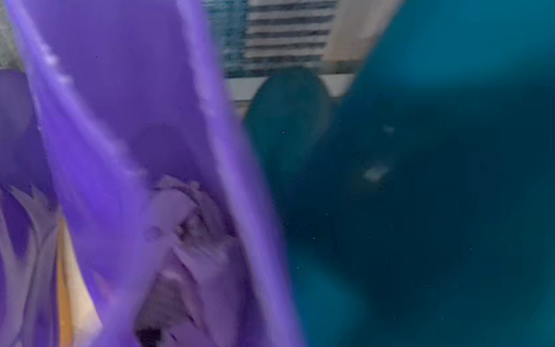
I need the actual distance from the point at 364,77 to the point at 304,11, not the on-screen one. Taking depth into account, the point at 364,77 and the point at 304,11 are 22.7 cm apart.
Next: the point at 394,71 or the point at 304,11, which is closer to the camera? Between the point at 394,71 and the point at 304,11, the one more in the foreground is the point at 394,71.
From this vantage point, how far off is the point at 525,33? From where the picture was taken, the point at 525,33 is about 13.6 cm away.
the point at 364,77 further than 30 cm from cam Nope
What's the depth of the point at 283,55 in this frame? From the lens, the point at 283,55 is about 42.6 cm away.
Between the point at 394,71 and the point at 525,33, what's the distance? The real-world distance between the point at 394,71 and the point at 525,33 is approximately 3.7 cm.
